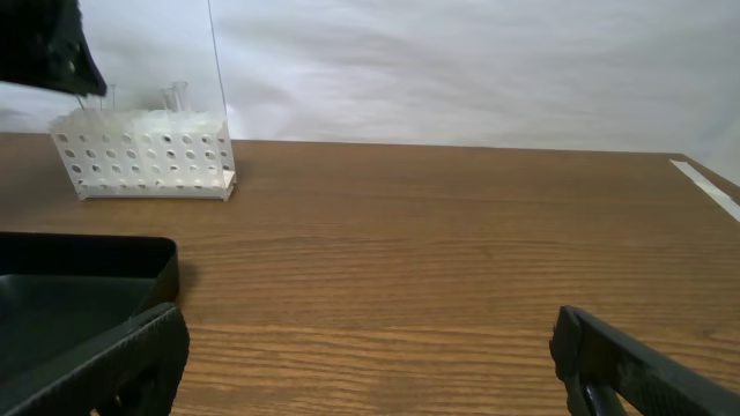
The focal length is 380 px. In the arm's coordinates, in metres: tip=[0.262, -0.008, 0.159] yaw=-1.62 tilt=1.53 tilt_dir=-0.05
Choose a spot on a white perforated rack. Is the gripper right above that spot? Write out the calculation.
White perforated rack: pixel (130, 163)
Where the gripper would land: below the picture
Offset right in the picture ≈ -0.276 m
Offset up in the picture ≈ 0.328 m
Picture right, in the arm's axes = (cos(yaw), sin(yaw)) = (cos(-1.62), sin(-1.62)) = (-0.049, -0.999)
Picture up, in the arm's axes = (-sin(yaw), cos(yaw)) = (0.999, -0.049)
Move = offset right × picture right + offset up × picture up = -0.276 × (-0.049, -0.999) + 0.328 × (0.999, -0.049) = (0.341, 0.260) m
Target = tip + move = (0.262, -0.008) + (0.341, 0.260) = (0.603, 0.252) m
Length of the move = √(0.341² + 0.260²) = 0.429 m
Lined up (within 0.02 m)? 0.429 ≥ 0.02, so no
